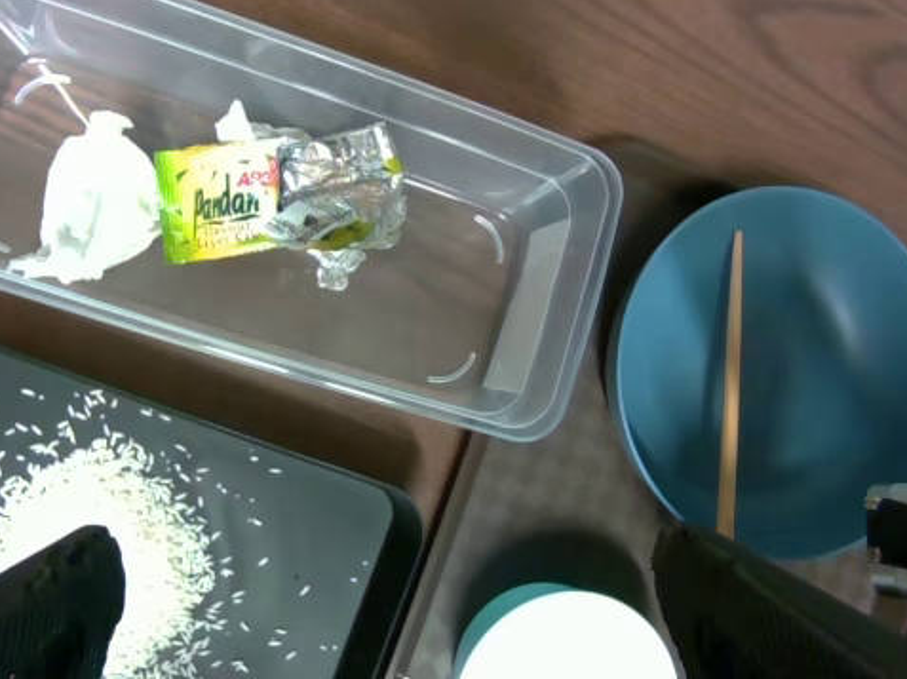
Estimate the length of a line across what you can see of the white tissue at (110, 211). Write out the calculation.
True size ~ 5.7 cm
Opposite edges: (47, 184), (159, 232)
Size in pixels = sqrt((159 - 47)**2 + (232 - 184)**2) = 122 px
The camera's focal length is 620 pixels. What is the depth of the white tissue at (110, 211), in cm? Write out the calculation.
Distance = focal length * true size / size in pixels = 620 * 5.7 / 122 = 29.0 cm
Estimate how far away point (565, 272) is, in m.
0.292
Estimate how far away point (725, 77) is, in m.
0.391
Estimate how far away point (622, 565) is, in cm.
36.6
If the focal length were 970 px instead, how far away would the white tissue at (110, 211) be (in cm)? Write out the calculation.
Distance = focal length * true size / size in pixels = 970 * 5.7 / 122 = 45.3 cm
